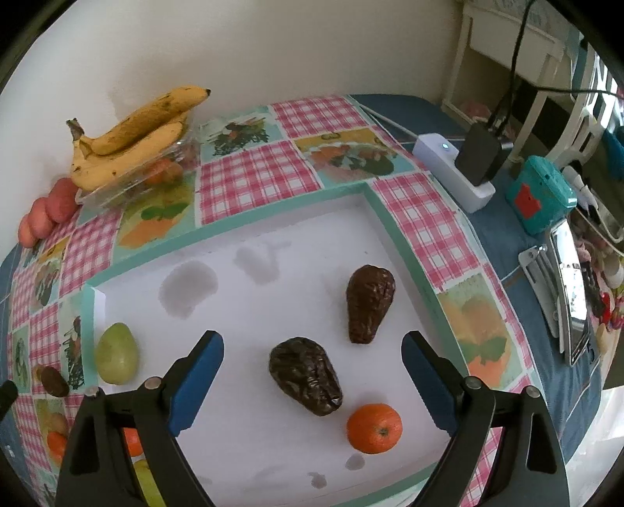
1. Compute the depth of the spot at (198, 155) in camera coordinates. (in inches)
11.1 in
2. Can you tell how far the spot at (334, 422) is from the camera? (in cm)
14.2 cm
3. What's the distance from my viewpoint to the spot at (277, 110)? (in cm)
32.1 cm
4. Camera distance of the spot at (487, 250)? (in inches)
8.1 in
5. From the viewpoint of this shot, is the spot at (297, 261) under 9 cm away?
no
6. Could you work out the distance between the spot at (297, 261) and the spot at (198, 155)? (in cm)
22.7 cm
